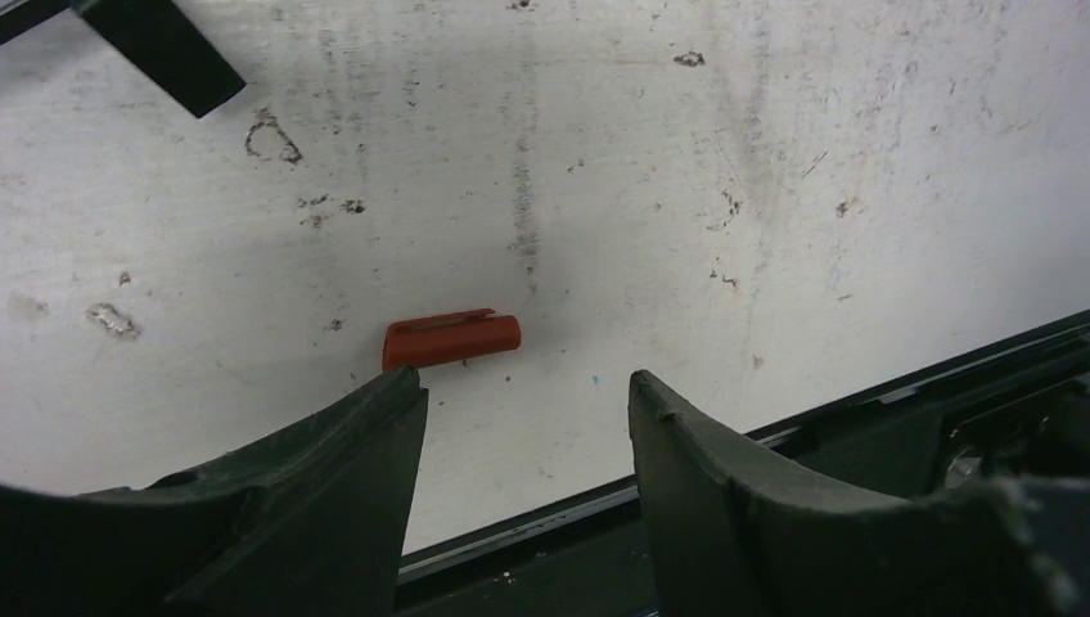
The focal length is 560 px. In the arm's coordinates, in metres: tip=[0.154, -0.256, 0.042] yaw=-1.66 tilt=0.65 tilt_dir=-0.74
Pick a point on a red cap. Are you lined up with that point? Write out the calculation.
Red cap: at (441, 339)
Spot straight below the gripper: (492, 342)
Error right in the image ≈ -0.015 m
Error up in the image ≈ 0.004 m
Image right, in the arm's axes = (cos(yaw), sin(yaw)) = (cos(-1.66), sin(-1.66)) = (-0.089, -0.996)
Image up, in the arm's axes = (-sin(yaw), cos(yaw)) = (0.996, -0.089)
Move = error right × image right + error up × image up = -0.015 × (-0.089, -0.996) + 0.004 × (0.996, -0.089) = (0.005, 0.015) m
Target = tip + move = (0.154, -0.256) + (0.005, 0.015) = (0.159, -0.241) m
Length of the move = √(0.005² + 0.015²) = 0.016 m
Lined up (within 0.02 m)? 0.016 < 0.02, so yes
